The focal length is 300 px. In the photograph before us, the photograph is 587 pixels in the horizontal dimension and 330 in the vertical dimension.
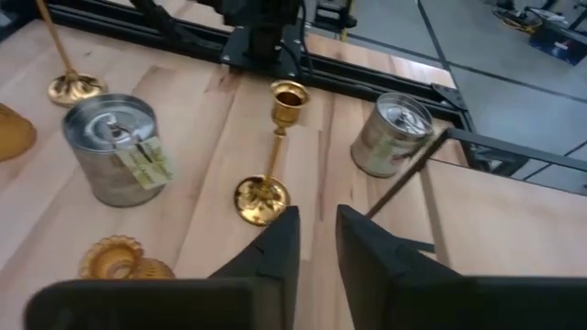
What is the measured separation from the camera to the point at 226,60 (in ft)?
1.531

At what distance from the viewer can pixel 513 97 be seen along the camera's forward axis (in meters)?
2.511

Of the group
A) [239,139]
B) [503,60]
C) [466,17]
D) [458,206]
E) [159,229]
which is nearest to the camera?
[458,206]

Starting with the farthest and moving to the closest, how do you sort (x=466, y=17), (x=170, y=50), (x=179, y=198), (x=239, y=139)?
(x=466, y=17), (x=170, y=50), (x=239, y=139), (x=179, y=198)

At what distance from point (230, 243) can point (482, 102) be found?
8.695ft

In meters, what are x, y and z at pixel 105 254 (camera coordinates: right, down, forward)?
(-0.127, 0.060, 0.201)

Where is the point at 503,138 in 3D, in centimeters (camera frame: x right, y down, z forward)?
(149.9, -19.9, 207.6)

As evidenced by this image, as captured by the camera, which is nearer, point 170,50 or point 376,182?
point 376,182

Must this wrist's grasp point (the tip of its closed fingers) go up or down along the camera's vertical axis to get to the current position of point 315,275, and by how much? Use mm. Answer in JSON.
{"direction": "down", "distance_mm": 96}

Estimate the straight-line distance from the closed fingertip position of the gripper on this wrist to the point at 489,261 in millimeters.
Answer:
154

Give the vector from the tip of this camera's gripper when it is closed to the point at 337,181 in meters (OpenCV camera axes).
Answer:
(0.050, 0.001, 0.288)

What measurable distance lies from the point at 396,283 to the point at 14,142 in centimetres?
41.4

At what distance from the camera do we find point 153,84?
0.435 m

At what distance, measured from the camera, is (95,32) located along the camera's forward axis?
47.5cm

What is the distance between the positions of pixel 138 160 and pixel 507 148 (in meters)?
0.296

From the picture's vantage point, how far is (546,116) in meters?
2.423

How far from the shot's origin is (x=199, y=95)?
1.450ft

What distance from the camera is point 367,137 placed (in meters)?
0.395

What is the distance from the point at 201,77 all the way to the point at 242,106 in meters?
0.088

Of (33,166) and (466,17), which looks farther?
(466,17)

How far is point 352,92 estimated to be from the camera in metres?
0.517

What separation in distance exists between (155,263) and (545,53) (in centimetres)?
449.3

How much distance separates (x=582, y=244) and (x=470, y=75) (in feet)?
9.425

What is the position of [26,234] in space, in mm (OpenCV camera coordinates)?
(-249, 63, 277)

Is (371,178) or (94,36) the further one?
(94,36)

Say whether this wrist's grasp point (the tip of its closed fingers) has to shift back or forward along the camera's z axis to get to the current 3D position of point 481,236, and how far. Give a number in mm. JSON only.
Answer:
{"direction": "forward", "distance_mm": 97}

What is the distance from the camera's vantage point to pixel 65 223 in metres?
0.290
